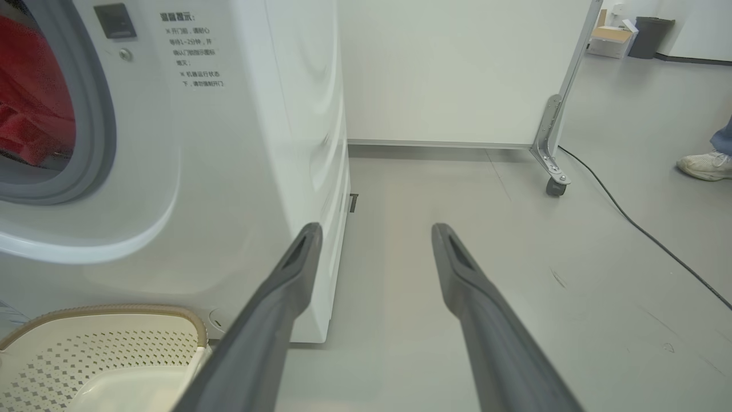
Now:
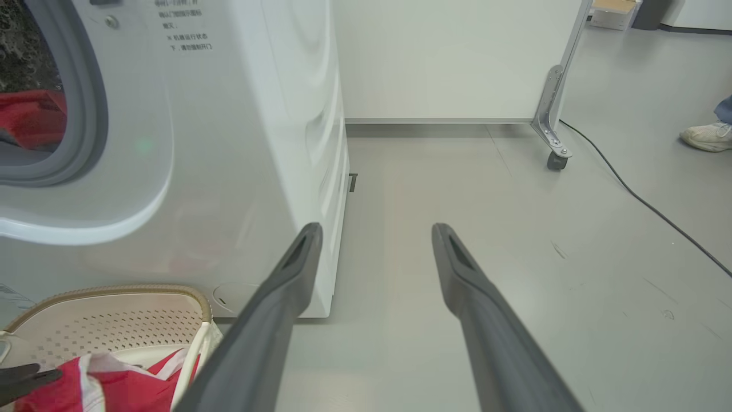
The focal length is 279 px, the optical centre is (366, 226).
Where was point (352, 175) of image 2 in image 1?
[353, 195]
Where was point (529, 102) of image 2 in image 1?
[528, 128]
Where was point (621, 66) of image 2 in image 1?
[618, 94]
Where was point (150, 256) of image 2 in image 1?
[149, 277]
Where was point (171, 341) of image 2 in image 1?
[164, 362]
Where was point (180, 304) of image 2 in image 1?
[175, 326]
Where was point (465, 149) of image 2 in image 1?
[465, 172]
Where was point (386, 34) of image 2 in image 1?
[390, 61]
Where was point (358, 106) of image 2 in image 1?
[361, 127]
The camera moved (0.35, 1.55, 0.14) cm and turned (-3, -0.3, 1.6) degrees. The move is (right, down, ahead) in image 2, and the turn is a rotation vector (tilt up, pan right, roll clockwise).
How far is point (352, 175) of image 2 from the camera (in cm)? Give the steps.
Same point in image 1: (353, 195)
Lens distortion: small
With the camera's turn undone = (353, 195) rotated by (3, 0.3, -1.6) degrees = (353, 180)
Disparity in y = 180 - 175 = 5 px, too small to triangulate
Depth by eye ≈ 80.9 cm
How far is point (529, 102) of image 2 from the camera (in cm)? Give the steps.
Same point in image 1: (528, 128)
Lens distortion: small
With the camera's turn undone = (528, 128) rotated by (3, 0.3, -1.6) degrees = (530, 106)
Disparity in y = 106 - 102 = 4 px, too small to triangulate
Depth by eye ≈ 78.4 cm
